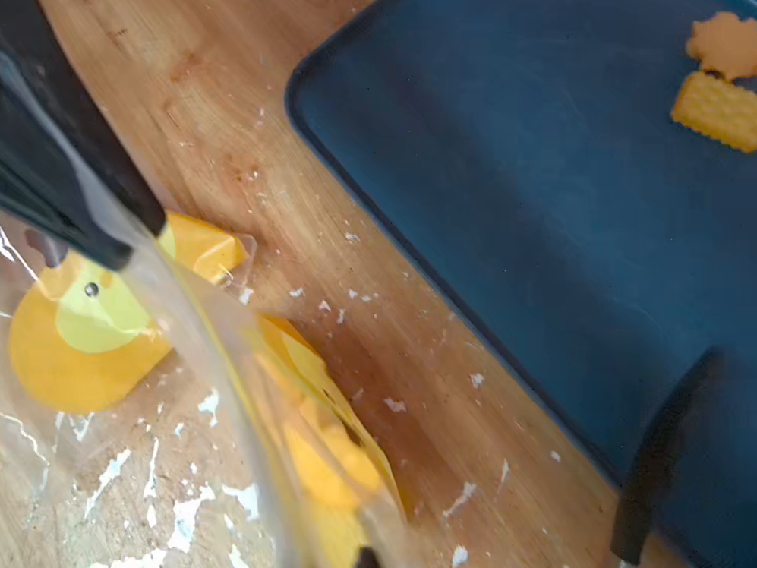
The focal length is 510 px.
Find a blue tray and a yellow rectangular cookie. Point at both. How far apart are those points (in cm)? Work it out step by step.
Blue tray: at (618, 244), depth: about 28.1 cm
Yellow rectangular cookie: at (714, 108), depth: about 28.8 cm
Offset across the image: about 9.3 cm
Depth offset = 28.8 - 28.1 = 0.7 cm
Straight-line distance = sqrt(offset across the image^2 + depth offset^2) = sqrt(9.3^2 + 0.7^2) = 9.3 cm
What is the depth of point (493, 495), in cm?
25.4
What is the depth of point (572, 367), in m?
0.265
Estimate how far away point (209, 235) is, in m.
0.278
